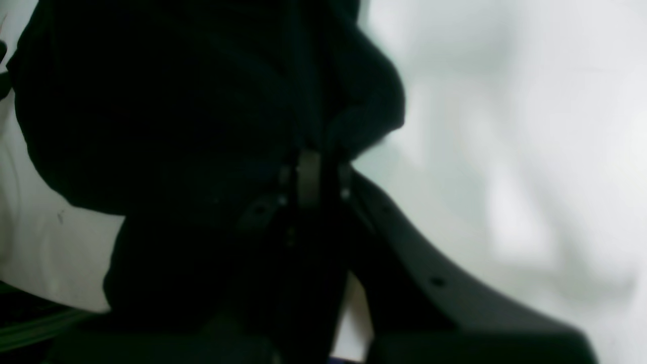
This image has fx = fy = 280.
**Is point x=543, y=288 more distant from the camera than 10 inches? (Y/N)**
N

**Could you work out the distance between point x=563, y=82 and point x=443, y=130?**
1.9 inches

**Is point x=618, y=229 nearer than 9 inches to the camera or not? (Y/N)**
Y

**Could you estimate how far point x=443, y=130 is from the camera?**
5.2 inches

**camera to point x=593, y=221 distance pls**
4.3 inches

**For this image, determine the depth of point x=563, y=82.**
4.3 inches

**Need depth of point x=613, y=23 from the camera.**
4.0 inches

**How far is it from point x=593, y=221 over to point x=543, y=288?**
1.3 inches

